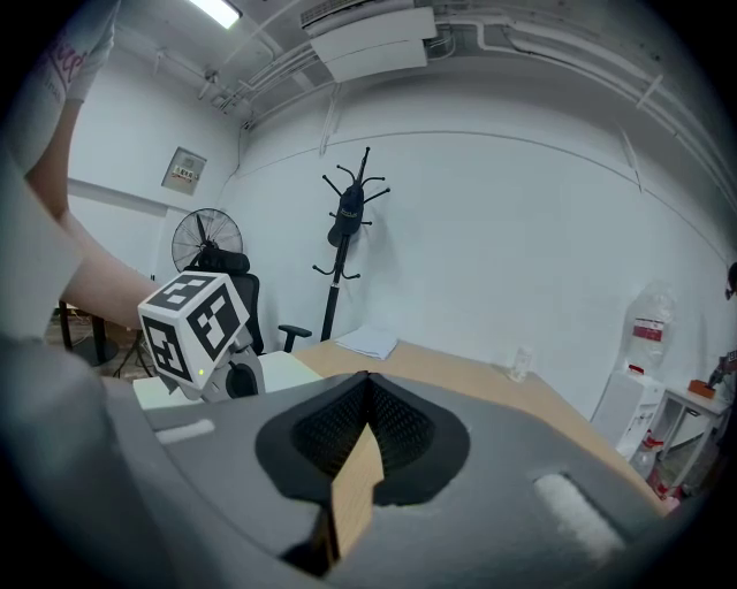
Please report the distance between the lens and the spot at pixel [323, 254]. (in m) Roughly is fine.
1.1 m.
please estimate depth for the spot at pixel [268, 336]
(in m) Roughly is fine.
1.3 m.
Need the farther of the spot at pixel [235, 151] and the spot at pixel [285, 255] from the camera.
The spot at pixel [235, 151].
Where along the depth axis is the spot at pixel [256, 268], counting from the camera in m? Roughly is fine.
1.4 m.
